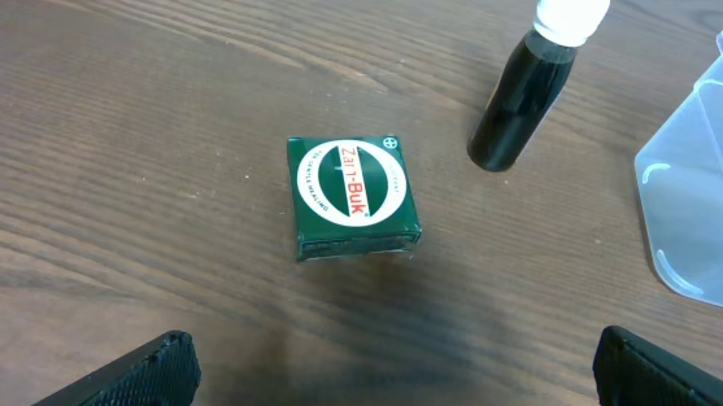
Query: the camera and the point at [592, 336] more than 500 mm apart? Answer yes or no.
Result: No.
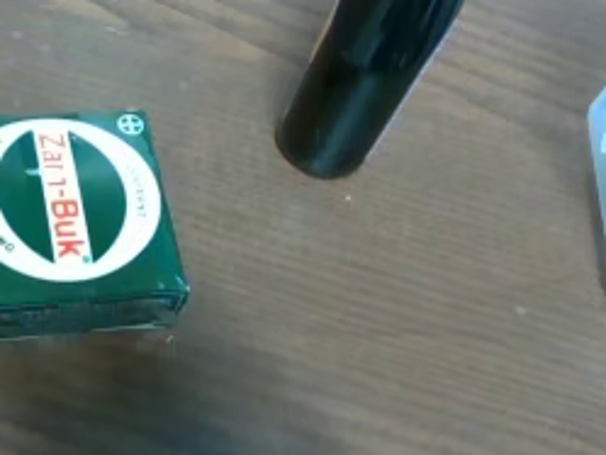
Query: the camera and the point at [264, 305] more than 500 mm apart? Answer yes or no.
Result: No.
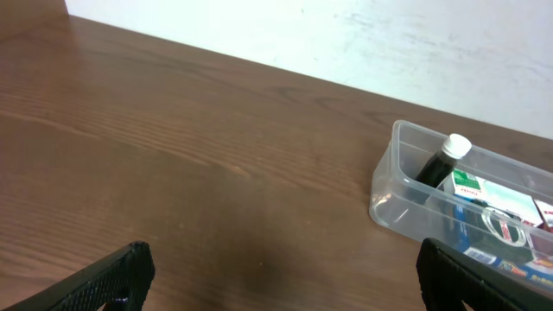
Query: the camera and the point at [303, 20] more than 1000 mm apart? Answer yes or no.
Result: No.
